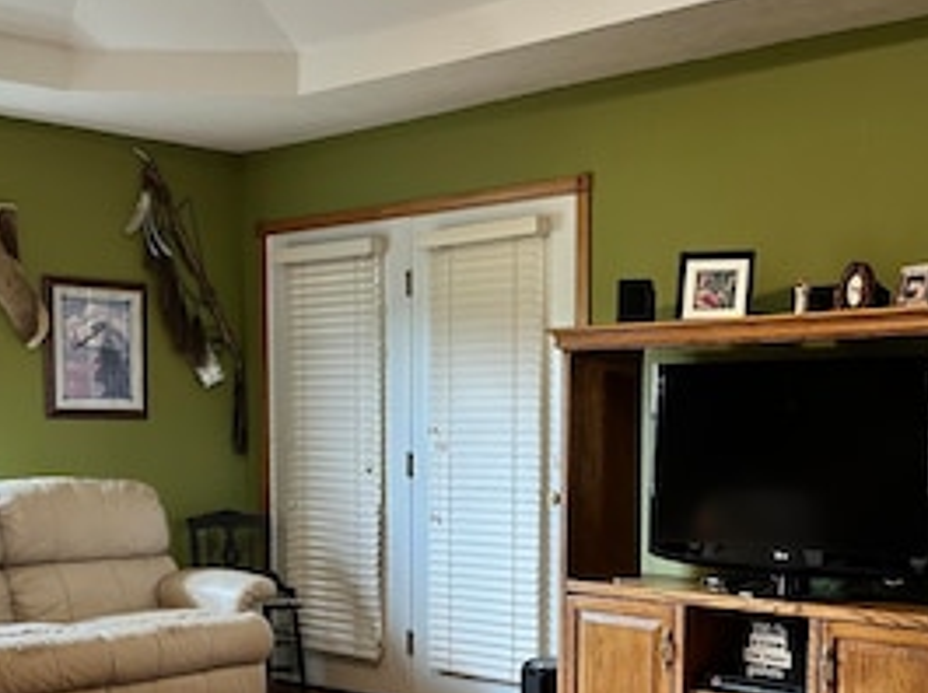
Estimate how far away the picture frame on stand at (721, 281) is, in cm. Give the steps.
Edges: (678, 285), (752, 285)
Actual size ≈ 24.8 cm
Size in the image = 752 − 678 = 74 px
Focal length ≈ 1510 px
Distance = focal length × actual size / size in the image = 1510 × 24.8 / 74 = 506.1 cm
